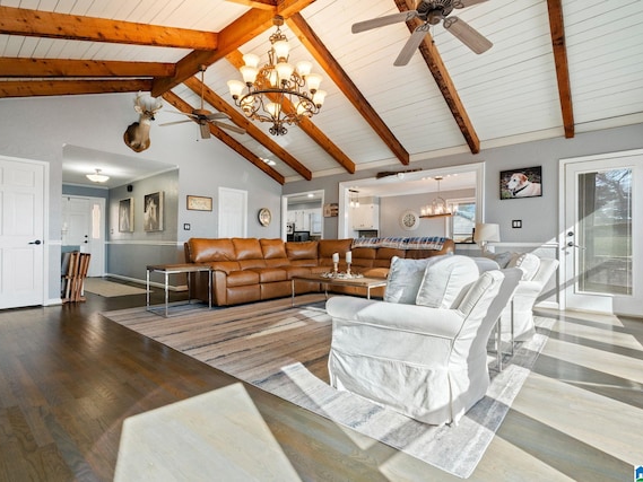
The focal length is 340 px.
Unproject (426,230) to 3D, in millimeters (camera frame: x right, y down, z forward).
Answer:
(3003, -291, 9816)

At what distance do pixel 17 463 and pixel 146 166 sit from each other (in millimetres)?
6135

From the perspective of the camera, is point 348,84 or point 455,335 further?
point 348,84

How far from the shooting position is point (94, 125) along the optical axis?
5.39 m

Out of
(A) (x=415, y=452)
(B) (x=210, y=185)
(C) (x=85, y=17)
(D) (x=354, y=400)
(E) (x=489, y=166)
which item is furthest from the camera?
(B) (x=210, y=185)

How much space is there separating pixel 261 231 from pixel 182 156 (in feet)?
8.32

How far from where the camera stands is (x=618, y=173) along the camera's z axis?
454 centimetres

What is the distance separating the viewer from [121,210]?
8.33 m

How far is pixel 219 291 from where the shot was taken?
4658 millimetres

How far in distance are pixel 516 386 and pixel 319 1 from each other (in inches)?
167

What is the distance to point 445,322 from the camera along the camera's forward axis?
5.62 feet

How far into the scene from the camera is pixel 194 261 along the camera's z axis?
16.4 feet

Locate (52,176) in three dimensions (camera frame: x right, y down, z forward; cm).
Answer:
(-394, -94, 491)

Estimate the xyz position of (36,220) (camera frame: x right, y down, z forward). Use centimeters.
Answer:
(-405, -29, 477)

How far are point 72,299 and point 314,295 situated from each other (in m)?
3.77

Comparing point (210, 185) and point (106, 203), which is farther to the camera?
point (106, 203)

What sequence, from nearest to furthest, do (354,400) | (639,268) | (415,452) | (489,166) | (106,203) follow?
(415,452) → (354,400) → (639,268) → (489,166) → (106,203)

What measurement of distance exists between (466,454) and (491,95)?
4585 mm

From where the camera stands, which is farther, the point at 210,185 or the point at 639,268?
the point at 210,185

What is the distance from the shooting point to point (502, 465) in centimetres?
144

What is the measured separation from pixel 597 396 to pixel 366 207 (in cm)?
860

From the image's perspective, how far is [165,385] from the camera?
2179 mm

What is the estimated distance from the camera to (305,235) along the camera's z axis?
11187 mm
